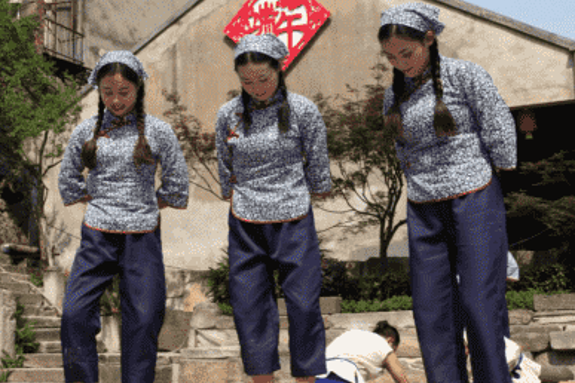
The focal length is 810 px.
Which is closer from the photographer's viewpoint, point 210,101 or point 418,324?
point 418,324

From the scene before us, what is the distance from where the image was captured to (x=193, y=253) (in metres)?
15.6

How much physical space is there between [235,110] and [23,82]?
11.8 metres

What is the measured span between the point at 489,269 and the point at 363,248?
36.1 feet

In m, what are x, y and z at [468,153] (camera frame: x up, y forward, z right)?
(0.16, 3.43, 0.75)

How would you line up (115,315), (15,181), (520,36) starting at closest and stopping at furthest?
1. (115,315)
2. (520,36)
3. (15,181)

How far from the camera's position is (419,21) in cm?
347

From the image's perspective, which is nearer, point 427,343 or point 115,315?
point 427,343

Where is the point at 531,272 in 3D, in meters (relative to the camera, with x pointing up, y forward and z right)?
(-1.18, 12.07, 3.53)

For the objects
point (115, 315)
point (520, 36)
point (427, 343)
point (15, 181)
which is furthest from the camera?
point (15, 181)

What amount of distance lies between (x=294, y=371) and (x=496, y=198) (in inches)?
46.9

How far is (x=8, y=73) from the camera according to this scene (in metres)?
14.5

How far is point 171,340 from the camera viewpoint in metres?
11.0

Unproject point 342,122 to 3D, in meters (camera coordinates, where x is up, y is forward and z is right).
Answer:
(1.08, 12.76, 0.85)

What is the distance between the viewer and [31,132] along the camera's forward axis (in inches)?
563

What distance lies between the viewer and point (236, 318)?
382 centimetres

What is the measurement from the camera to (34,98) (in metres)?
15.3

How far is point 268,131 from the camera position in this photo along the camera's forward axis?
3.95m

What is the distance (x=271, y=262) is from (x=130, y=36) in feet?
56.5

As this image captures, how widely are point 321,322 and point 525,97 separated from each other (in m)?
10.6

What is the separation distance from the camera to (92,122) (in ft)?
14.0

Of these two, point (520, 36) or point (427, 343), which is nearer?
point (427, 343)

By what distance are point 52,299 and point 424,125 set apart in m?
10.6
